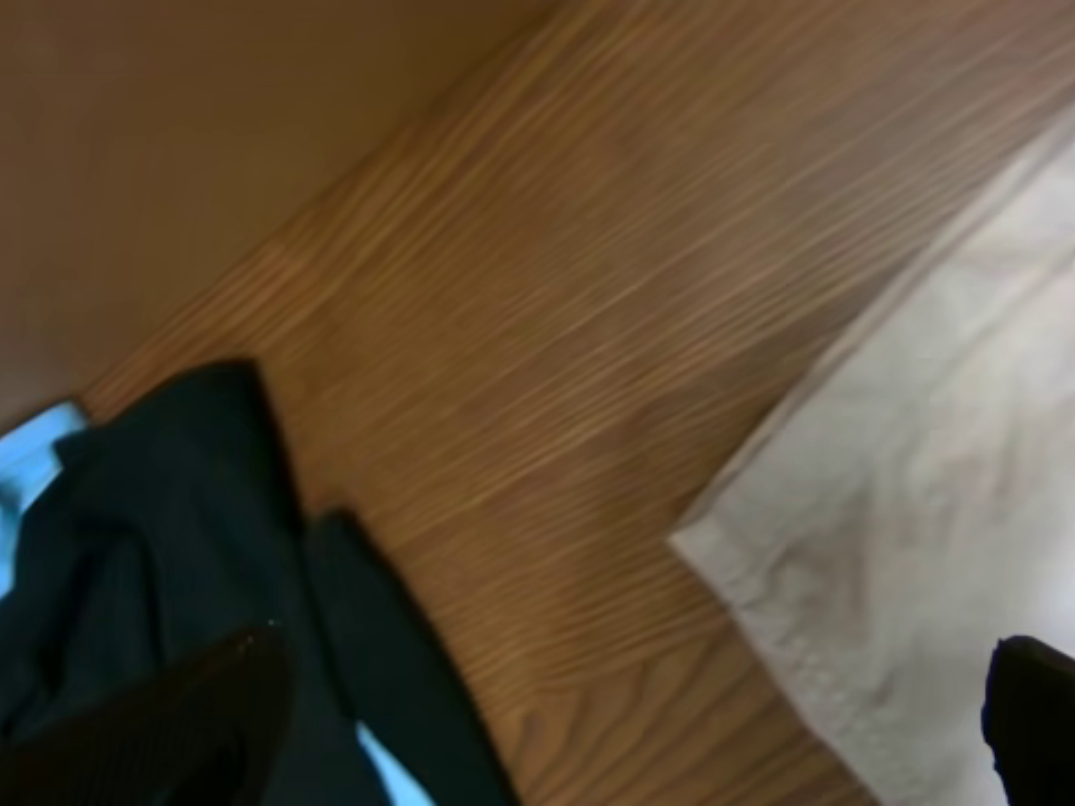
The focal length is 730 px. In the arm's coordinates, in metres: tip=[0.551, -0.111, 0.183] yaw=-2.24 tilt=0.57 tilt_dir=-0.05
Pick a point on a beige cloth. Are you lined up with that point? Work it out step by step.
Beige cloth: pixel (1053, 466)
Spot straight below the gripper: (818, 496)
Error right in the picture ~ 0.078 m
Error up in the picture ~ 0.014 m
Picture right, in the arm's axes = (cos(yaw), sin(yaw)) = (cos(-2.24), sin(-2.24)) = (-0.620, -0.784)
Picture up, in the arm's axes = (-sin(yaw), cos(yaw)) = (0.784, -0.620)
Move = error right * picture right + error up * picture up = 0.078 * (-0.620, -0.784) + 0.014 * (0.784, -0.620) = (-0.037, -0.070) m
Goal = tip + move = (0.551, -0.111) + (-0.037, -0.070) = (0.514, -0.181) m
Distance to move = sqrt((-0.037)**2 + (-0.070)**2) = 0.079 m
Lined up (within 0.02 m)? 0.079 >= 0.02, so no
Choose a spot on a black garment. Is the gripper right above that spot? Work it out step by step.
Black garment: pixel (166, 556)
Spot straight below the gripper: (818, 496)
Error right in the picture ~ -0.318 m
Error up in the picture ~ -0.045 m
Picture right, in the arm's axes = (cos(yaw), sin(yaw)) = (cos(-2.24), sin(-2.24)) = (-0.620, -0.784)
Picture up, in the arm's axes = (-sin(yaw), cos(yaw)) = (0.784, -0.620)
Move = error right * picture right + error up * picture up = -0.318 * (-0.620, -0.784) + (-0.045) * (0.784, -0.620) = (0.162, 0.277) m
Goal = tip + move = (0.551, -0.111) + (0.162, 0.277) = (0.713, 0.166) m
Distance to move = sqrt(0.162**2 + 0.277**2) = 0.321 m
Lined up (within 0.02 m)? 0.321 >= 0.02, so no
